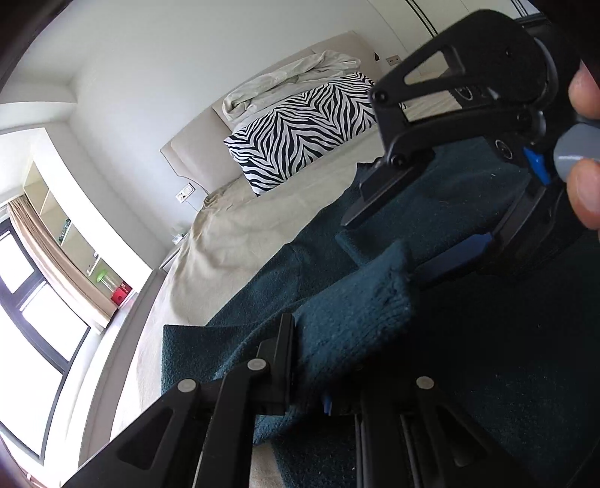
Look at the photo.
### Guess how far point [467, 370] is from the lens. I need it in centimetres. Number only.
8.7

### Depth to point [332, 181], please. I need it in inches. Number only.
15.6

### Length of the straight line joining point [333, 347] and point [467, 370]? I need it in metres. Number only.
0.081

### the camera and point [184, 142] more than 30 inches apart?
yes

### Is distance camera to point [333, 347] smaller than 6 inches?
yes

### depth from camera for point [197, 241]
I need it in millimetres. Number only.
738

